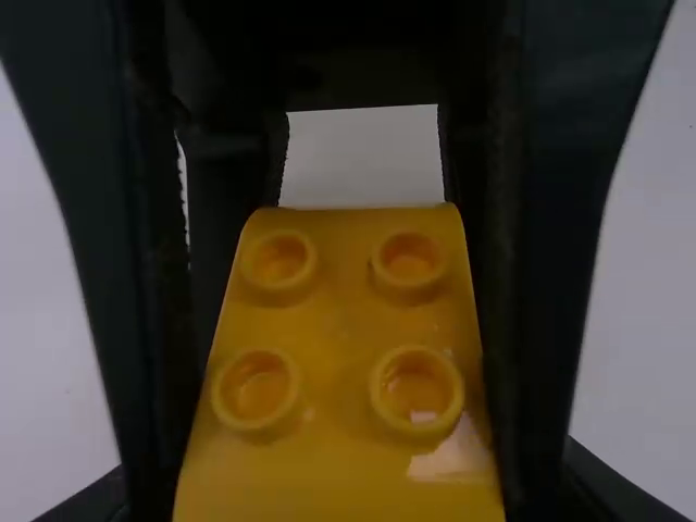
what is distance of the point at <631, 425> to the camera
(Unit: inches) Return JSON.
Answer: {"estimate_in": 4}
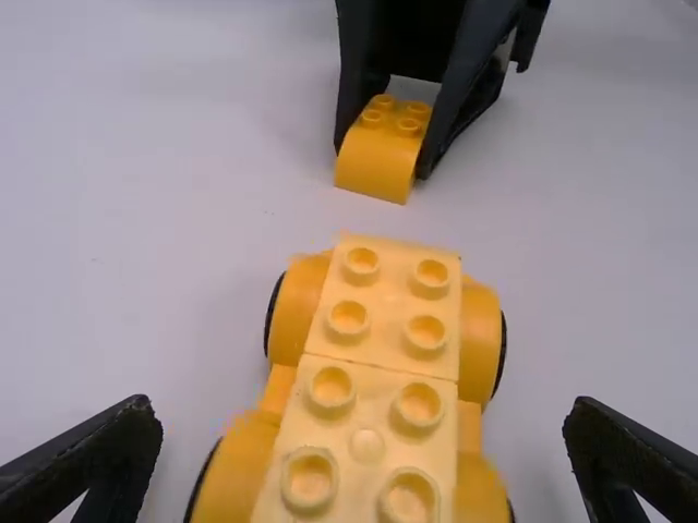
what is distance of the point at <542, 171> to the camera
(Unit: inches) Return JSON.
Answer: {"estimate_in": 8}
